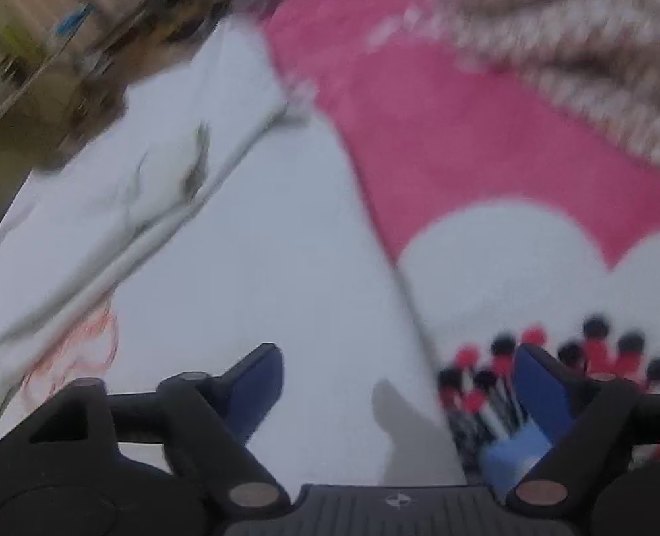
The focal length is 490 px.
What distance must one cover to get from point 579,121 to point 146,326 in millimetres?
270

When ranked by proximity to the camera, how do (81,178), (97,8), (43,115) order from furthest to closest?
(97,8) > (43,115) > (81,178)

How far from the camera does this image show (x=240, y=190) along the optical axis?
302mm

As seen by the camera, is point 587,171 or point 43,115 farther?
point 43,115

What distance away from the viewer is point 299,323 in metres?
0.23

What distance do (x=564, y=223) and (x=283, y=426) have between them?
14.9 cm

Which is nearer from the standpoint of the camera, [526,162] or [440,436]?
[440,436]

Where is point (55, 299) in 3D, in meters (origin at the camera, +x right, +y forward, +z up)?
(-0.223, 0.350, -0.028)

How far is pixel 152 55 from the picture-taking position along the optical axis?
2176 mm

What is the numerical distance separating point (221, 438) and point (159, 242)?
27.3cm

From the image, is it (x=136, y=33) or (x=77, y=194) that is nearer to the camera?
(x=77, y=194)

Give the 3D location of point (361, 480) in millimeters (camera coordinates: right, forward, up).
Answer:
(10, 178, -83)

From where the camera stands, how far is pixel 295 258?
0.818 ft

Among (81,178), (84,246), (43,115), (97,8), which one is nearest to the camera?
(84,246)

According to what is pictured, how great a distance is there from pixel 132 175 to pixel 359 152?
18.7 centimetres

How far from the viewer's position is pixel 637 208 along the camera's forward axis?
17.4cm

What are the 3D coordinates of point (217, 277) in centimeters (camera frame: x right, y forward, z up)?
(-6.4, 27.4, -0.6)

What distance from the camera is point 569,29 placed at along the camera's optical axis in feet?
0.61

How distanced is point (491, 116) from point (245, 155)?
16.1 centimetres

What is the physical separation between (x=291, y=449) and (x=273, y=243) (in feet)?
0.37

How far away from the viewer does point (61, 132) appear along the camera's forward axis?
6.956 ft

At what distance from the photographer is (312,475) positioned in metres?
0.19

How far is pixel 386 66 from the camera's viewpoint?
0.30 meters
